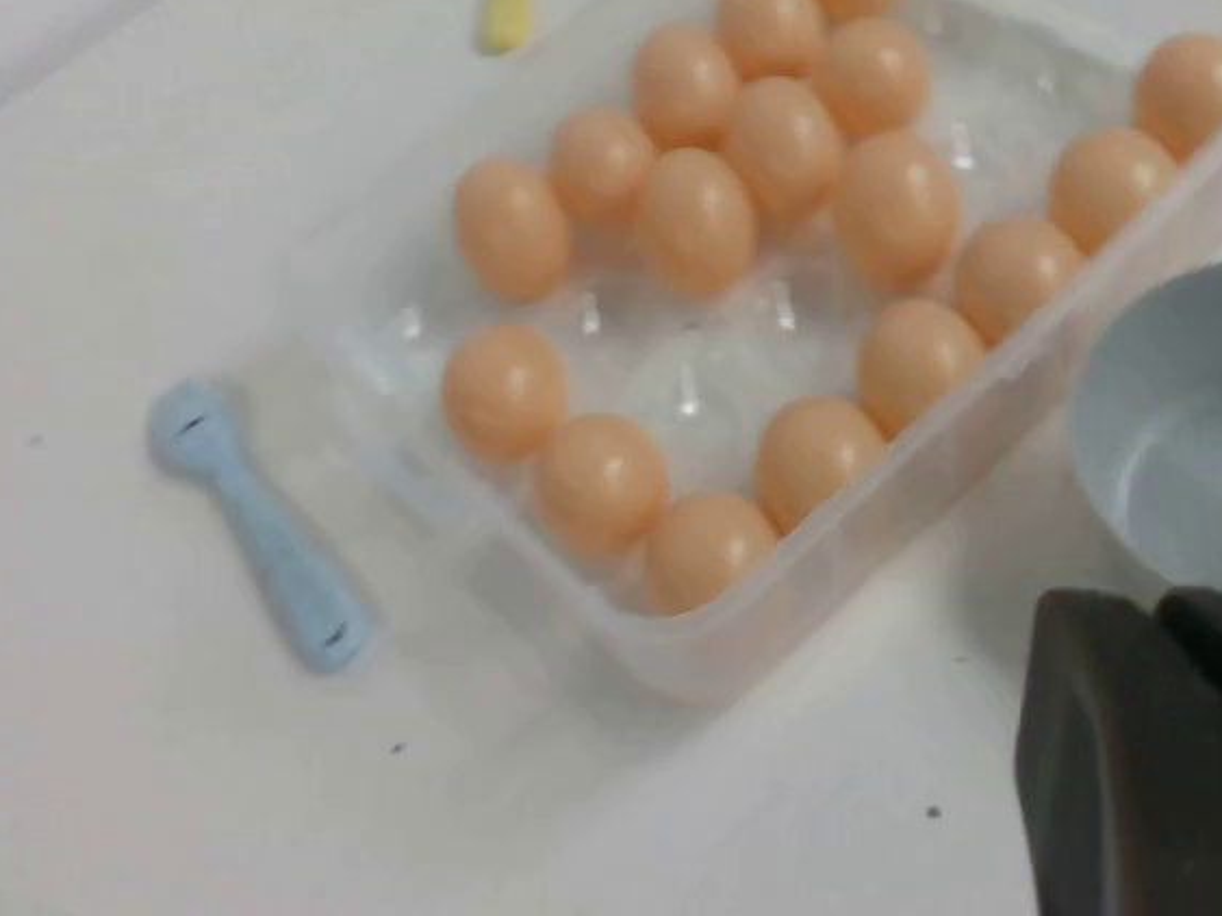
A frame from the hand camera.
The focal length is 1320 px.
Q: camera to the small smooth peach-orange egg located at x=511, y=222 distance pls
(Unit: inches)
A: about 18.5 in
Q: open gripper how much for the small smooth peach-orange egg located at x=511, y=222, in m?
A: about 0.041 m
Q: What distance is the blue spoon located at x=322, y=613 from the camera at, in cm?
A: about 46.6 cm
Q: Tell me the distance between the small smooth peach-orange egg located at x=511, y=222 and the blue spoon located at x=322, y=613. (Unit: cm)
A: about 15.4 cm
